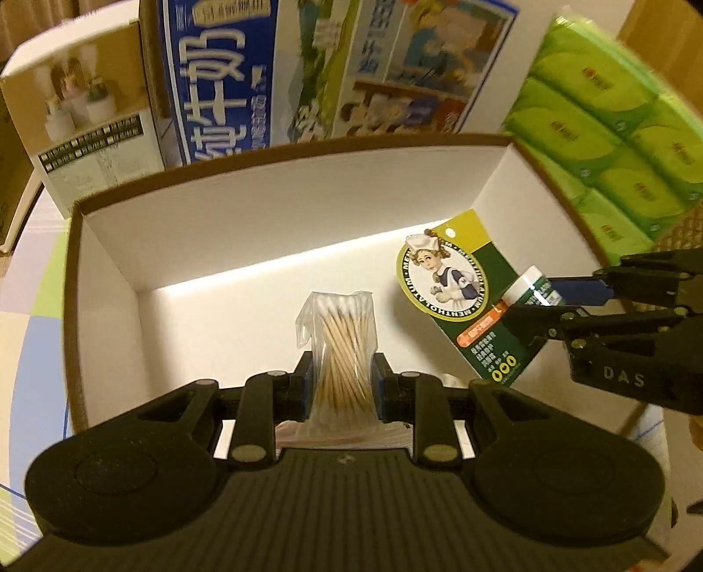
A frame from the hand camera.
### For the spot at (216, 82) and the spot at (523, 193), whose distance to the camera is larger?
the spot at (523, 193)

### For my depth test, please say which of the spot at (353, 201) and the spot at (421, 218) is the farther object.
the spot at (421, 218)

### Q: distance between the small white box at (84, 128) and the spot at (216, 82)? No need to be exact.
5 inches

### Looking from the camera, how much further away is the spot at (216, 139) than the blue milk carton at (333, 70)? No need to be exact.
2 inches

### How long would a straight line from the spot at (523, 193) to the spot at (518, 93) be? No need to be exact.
5 inches

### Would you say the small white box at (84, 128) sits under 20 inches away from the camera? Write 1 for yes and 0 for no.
1

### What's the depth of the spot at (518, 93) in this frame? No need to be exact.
11 inches

